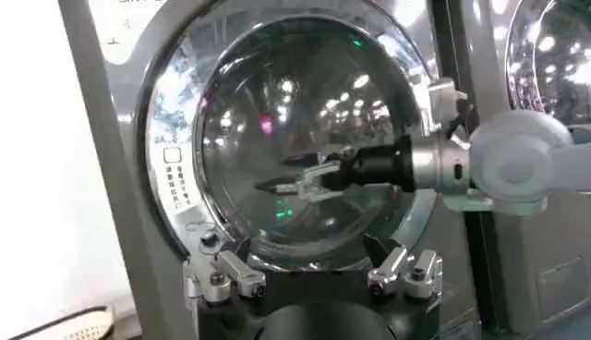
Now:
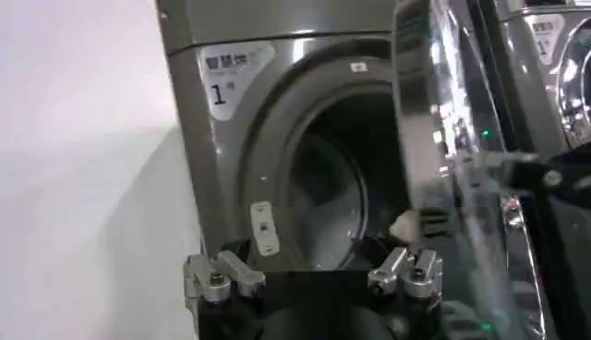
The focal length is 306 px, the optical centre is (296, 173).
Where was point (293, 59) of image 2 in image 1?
out of view
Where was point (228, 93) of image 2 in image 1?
[123, 33]
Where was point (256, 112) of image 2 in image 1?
[156, 55]
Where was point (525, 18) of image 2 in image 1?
out of view
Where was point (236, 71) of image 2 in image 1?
[133, 7]
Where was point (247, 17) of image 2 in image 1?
out of view
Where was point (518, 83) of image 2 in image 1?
[468, 34]
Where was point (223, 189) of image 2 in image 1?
[120, 137]
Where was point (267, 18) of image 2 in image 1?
out of view
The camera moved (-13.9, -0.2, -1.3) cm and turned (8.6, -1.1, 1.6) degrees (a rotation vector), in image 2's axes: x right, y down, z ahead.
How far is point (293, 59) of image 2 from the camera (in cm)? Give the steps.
Same point in image 1: out of view, so can't triangulate
Estimated depth ≈ 51.6 cm
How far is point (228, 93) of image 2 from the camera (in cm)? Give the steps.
Same point in image 1: (123, 33)
Lens distortion: small
Corrected for the turn = (123, 33) rotated by (-8.6, 1.1, -1.6) degrees = (137, 91)
Shift in x = 137 − 228 = -91 px
Pixels from centre = 137 − 296 = -159 px
Depth = (focal length × move right − pixels from centre × move ahead) ÷ shift = (306 × (-13.9) − (-159) × (-1.3)) ÷ (-91) = (-4253.4 − 206.7) ÷ (-91) = -4460.1 ÷ (-91) = 49.0 cm
